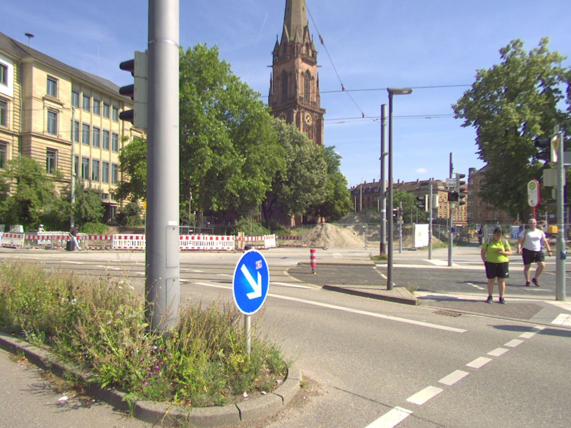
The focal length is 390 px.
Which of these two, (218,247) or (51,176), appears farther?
(51,176)

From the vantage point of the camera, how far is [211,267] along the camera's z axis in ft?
49.5

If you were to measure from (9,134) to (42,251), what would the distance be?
2273 centimetres

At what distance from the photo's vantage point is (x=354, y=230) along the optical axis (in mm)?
43817

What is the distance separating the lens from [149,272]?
1323 cm

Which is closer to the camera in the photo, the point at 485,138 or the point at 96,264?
the point at 96,264

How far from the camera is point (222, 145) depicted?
38.2 m

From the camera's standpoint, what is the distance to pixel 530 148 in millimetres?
39400

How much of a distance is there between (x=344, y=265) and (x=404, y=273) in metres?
2.94

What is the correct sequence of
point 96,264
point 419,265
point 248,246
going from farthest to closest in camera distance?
point 419,265
point 96,264
point 248,246

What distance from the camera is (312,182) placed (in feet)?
161

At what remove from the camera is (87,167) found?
49005 millimetres

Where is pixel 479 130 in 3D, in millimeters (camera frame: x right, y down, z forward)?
(21008, -8881, 45601)

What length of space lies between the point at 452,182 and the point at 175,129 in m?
15.1

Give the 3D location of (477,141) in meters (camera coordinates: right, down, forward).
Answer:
(22.47, -8.25, 49.27)

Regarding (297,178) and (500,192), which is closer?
(500,192)

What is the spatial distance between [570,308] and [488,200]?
132ft

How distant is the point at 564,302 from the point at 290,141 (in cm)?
4831

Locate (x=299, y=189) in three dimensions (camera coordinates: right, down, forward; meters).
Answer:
(1.68, -2.88, 49.14)

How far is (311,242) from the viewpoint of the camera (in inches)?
1483

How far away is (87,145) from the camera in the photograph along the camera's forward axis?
49.2 meters

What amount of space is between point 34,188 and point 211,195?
19.4m

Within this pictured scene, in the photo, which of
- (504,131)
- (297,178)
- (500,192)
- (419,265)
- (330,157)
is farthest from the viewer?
(330,157)
